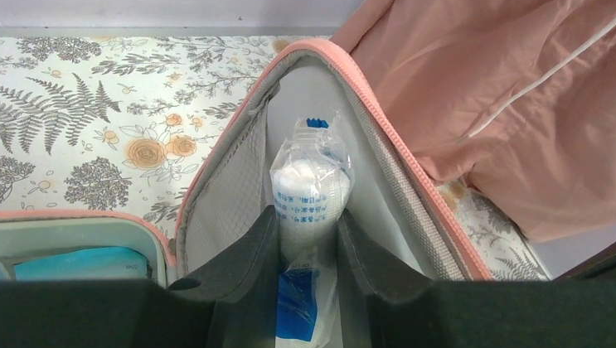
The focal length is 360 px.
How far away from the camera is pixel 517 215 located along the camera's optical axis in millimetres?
542

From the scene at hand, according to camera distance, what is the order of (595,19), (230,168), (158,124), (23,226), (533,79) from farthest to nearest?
(158,124) → (533,79) → (595,19) → (23,226) → (230,168)

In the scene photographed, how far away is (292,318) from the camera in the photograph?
135 millimetres

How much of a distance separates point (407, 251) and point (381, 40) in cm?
33.4

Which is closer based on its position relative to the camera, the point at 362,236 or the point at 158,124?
the point at 362,236

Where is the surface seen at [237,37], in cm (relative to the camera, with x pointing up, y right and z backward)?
(21.2, -10.9, -55.3)

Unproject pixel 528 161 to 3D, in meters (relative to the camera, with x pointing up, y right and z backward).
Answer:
(0.016, 0.281, -0.444)

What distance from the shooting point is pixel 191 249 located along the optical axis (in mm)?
291

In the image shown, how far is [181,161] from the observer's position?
0.414m

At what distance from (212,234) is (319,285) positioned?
145 millimetres

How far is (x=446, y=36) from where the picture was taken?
0.382 m

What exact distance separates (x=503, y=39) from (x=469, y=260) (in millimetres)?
327

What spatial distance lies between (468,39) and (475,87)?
0.172 ft

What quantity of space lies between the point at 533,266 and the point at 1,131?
719 mm

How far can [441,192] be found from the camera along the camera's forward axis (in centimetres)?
55.7

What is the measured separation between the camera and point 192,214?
0.964ft

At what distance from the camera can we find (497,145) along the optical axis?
0.452 m

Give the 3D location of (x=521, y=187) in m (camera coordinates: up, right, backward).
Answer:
(-0.019, 0.294, -0.482)

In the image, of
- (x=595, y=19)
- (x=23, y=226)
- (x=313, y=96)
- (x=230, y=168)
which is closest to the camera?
(x=313, y=96)

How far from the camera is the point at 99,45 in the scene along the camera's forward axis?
44.9 cm

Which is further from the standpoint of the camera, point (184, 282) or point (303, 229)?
point (303, 229)

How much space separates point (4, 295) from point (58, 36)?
525 mm

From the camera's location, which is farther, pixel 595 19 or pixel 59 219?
pixel 595 19
